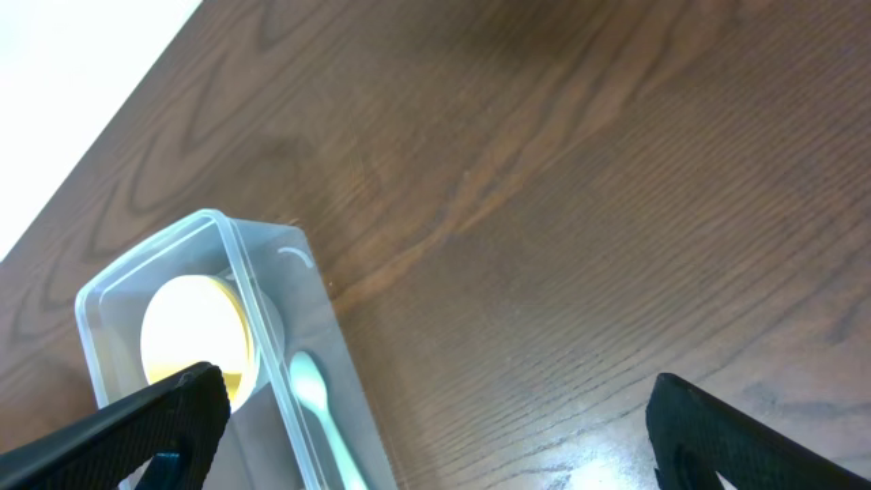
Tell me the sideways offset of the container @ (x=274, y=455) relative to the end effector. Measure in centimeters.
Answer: Left: 14.7 cm
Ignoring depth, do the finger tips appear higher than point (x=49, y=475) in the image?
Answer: Yes
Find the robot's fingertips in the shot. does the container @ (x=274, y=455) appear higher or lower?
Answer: Lower
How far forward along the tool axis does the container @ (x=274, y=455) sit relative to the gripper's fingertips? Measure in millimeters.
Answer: 216 mm
